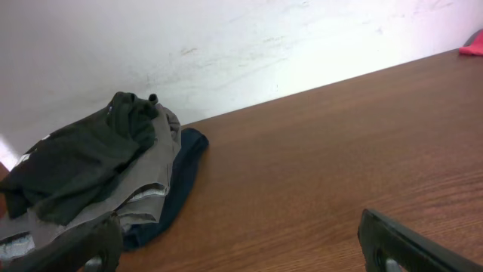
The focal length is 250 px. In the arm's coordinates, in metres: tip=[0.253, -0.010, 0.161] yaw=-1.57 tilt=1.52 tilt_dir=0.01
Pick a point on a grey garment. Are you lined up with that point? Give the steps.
Grey garment: pixel (148, 172)
Spot straight below the gripper: below the picture
Gap right in the picture ≈ -0.146 m
Gap up in the picture ≈ 0.186 m
Picture right, in the arm's axes = (cos(yaw), sin(yaw)) = (cos(-1.57), sin(-1.57)) = (0.001, -1.000)
Picture up, in the arm's axes = (-sin(yaw), cos(yaw)) = (1.000, 0.001)
Move = gap right · picture right + gap up · picture up = -0.146 · (0.001, -1.000) + 0.186 · (1.000, 0.001) = (0.186, 0.146) m
Goal = tip + move = (0.253, -0.010) + (0.186, 0.146) = (0.439, 0.136) m
Distance to move = √(0.186² + 0.146²) = 0.236 m
Lined up (within 0.02 m)? 0.236 ≥ 0.02, so no
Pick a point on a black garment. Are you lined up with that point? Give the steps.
Black garment: pixel (63, 180)
Spot straight below the gripper: below the picture
Gap right in the picture ≈ -0.244 m
Gap up in the picture ≈ 0.170 m
Picture right, in the arm's axes = (cos(yaw), sin(yaw)) = (cos(-1.57), sin(-1.57)) = (0.001, -1.000)
Picture up, in the arm's axes = (-sin(yaw), cos(yaw)) = (1.000, 0.001)
Move = gap right · picture right + gap up · picture up = -0.244 · (0.001, -1.000) + 0.170 · (1.000, 0.001) = (0.170, 0.244) m
Goal = tip + move = (0.253, -0.010) + (0.170, 0.244) = (0.423, 0.234) m
Distance to move = √(0.170² + 0.244²) = 0.297 m
Lined up (within 0.02 m)? 0.297 ≥ 0.02, so no
